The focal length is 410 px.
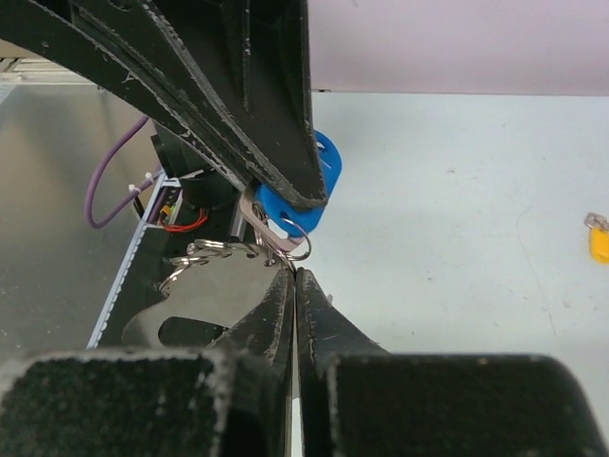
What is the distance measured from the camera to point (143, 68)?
118mm

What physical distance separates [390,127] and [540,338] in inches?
13.52

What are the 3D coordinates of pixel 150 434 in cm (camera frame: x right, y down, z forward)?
(-1.2, 1.5, 3.0)

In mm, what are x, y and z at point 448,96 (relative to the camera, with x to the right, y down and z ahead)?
(225, -206, 642)

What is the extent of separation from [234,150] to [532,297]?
410 mm

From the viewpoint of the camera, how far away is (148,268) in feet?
1.513

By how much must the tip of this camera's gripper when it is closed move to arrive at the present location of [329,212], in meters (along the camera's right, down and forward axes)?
(0.034, -0.037, 0.359)

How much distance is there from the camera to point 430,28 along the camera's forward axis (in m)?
0.637

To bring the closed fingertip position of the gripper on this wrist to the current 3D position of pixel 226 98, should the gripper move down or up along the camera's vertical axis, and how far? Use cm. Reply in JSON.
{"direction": "up", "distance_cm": 5.5}

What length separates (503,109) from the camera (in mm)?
618

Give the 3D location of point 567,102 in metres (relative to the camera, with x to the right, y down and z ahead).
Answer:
(0.397, -0.191, 0.621)

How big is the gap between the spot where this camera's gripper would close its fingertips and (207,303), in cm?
30.5

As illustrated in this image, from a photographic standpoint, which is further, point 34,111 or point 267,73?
point 34,111

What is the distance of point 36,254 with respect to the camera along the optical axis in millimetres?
486

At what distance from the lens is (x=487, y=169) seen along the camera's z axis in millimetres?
542

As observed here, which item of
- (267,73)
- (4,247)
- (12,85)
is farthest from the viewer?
(12,85)

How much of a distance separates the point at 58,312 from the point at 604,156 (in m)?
0.700

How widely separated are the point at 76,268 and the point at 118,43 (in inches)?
16.81

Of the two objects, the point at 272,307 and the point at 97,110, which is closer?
the point at 272,307

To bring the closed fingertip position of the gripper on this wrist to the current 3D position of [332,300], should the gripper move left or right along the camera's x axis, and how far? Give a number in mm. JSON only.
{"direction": "right", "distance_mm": 33}

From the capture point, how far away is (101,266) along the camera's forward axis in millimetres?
472

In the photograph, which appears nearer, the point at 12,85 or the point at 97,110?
the point at 97,110

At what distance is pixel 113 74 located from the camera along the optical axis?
0.406 ft

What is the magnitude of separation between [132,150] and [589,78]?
2.417ft

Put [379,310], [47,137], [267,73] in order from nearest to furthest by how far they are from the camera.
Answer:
[267,73], [379,310], [47,137]

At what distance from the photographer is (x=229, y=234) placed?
486mm

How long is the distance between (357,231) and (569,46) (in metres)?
0.476
